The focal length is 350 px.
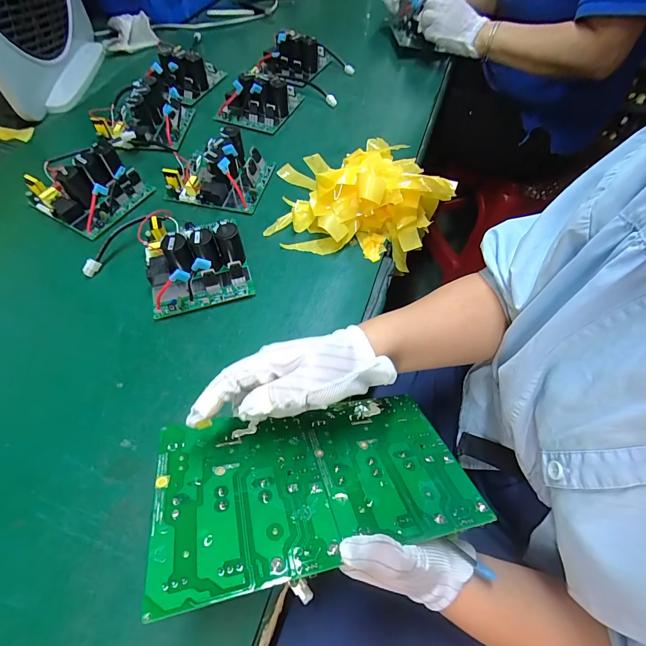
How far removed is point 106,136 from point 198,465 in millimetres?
580

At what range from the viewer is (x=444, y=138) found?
0.813 metres

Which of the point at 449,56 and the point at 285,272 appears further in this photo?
the point at 449,56

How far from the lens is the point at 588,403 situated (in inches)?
9.19

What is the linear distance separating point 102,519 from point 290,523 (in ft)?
0.612

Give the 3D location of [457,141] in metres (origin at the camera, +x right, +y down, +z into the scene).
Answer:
(0.315, -0.427, 0.822)

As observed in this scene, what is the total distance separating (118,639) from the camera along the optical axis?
0.873 ft

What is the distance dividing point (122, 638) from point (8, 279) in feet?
1.378

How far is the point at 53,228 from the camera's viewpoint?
489 millimetres

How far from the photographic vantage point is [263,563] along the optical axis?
0.222 meters

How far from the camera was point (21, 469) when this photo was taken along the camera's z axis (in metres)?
0.325

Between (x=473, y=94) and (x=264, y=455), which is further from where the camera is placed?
(x=473, y=94)

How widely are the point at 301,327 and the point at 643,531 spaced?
320mm

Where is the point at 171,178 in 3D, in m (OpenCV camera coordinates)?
(-0.219, -0.207, 0.503)

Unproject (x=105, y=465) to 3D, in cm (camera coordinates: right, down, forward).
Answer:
(-20.6, 13.5, 33.1)

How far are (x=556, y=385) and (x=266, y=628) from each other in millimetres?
295

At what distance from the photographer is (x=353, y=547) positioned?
22.2 cm

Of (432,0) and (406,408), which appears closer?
(406,408)

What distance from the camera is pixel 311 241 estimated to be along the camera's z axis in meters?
0.483

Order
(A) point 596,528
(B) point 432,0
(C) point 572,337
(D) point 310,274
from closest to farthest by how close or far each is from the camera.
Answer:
(A) point 596,528 → (C) point 572,337 → (D) point 310,274 → (B) point 432,0

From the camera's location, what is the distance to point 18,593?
0.923 feet

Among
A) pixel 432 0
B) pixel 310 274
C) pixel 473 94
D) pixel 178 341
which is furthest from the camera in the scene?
pixel 473 94

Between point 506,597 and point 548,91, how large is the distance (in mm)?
954
